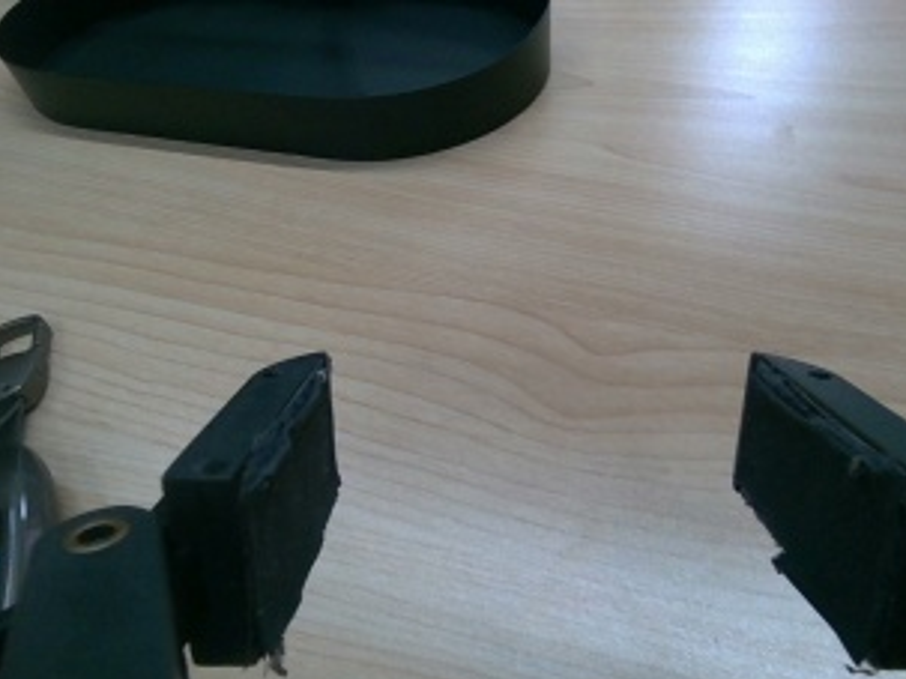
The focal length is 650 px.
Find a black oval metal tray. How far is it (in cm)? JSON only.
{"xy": [321, 79], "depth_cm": 32.9}
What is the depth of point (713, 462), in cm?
17.8
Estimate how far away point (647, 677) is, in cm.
14.6
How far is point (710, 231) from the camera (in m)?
0.235
